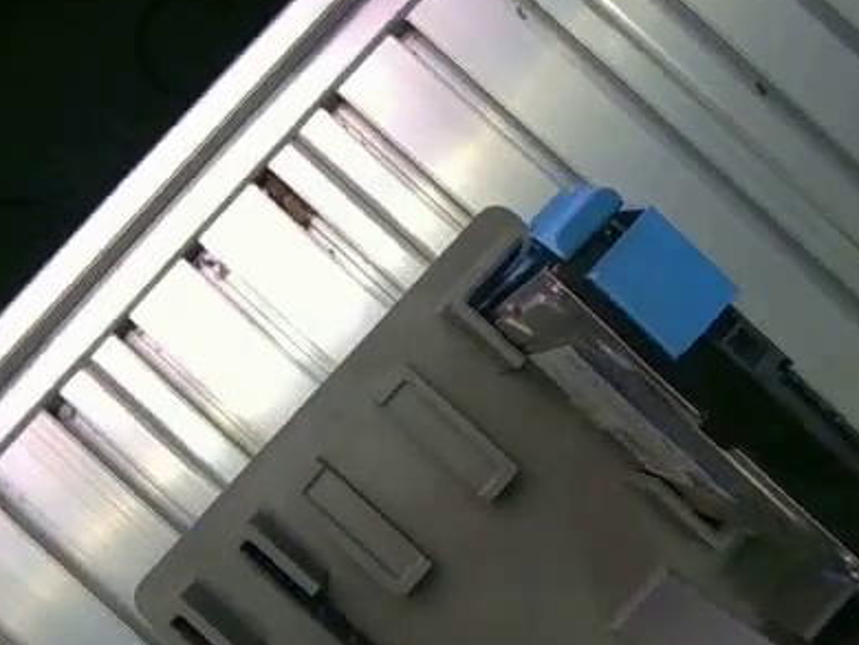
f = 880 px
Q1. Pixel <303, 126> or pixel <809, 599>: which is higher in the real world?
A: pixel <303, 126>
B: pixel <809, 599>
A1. B

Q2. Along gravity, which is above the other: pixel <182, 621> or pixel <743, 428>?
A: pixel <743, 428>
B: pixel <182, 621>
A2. A

